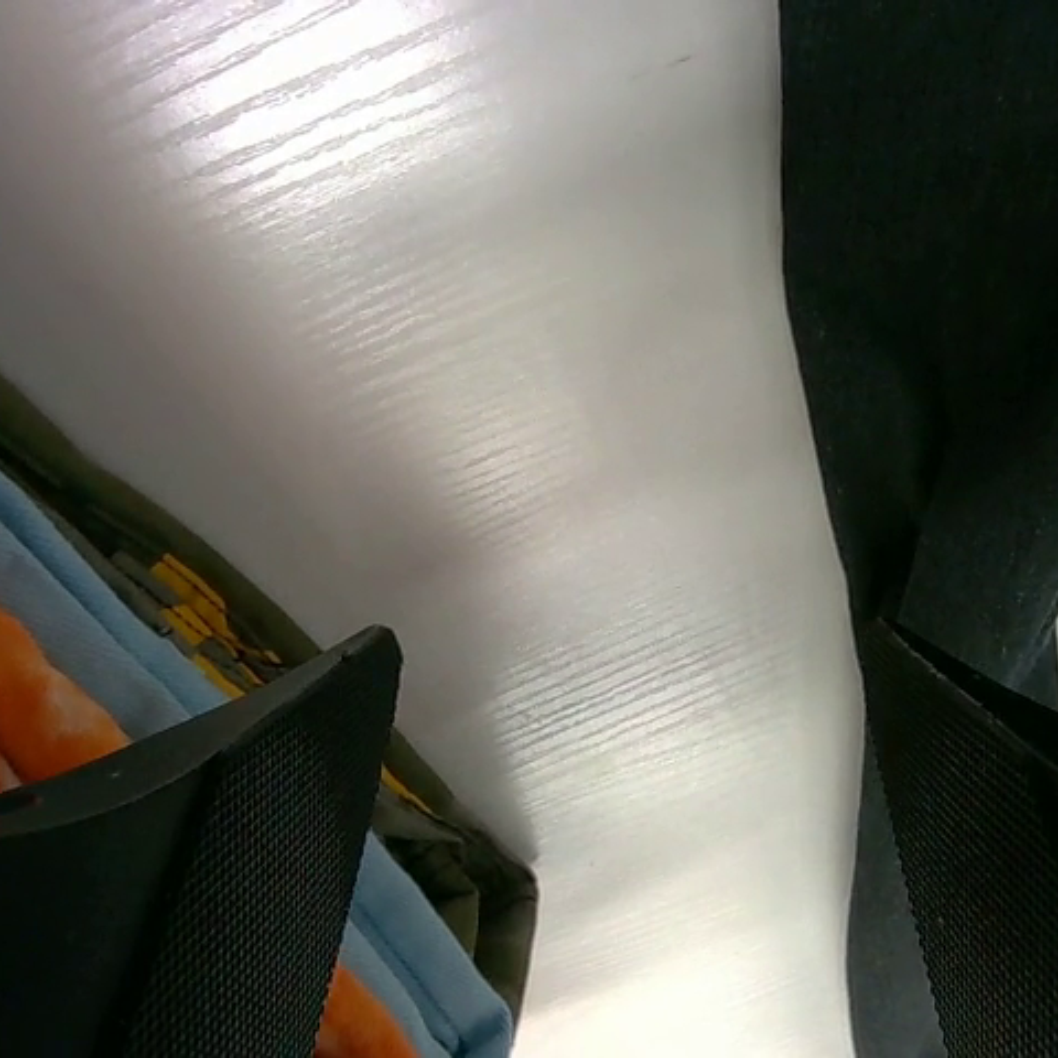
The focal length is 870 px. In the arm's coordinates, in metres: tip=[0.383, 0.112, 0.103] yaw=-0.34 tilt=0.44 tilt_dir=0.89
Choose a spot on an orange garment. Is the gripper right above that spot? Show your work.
Orange garment: pixel (38, 717)
Going straight down, the gripper lands at: (572, 448)
Offset right in the picture ≈ -0.107 m
Offset up in the picture ≈ -0.018 m
Picture right, in the arm's axes = (cos(yaw), sin(yaw)) = (cos(-0.34), sin(-0.34)) = (0.943, -0.333)
Picture up, in the arm's axes = (-sin(yaw), cos(yaw)) = (0.333, 0.943)
Move = offset right · picture right + offset up · picture up = -0.107 · (0.943, -0.333) + (-0.018) · (0.333, 0.943) = (-0.107, 0.019) m
New position = tip + move = (0.383, 0.112) + (-0.107, 0.019) = (0.276, 0.131) m
Length of the move = √((-0.107)² + 0.019²) = 0.109 m
Lined up (within 0.02 m)? 0.109 ≥ 0.02, so no
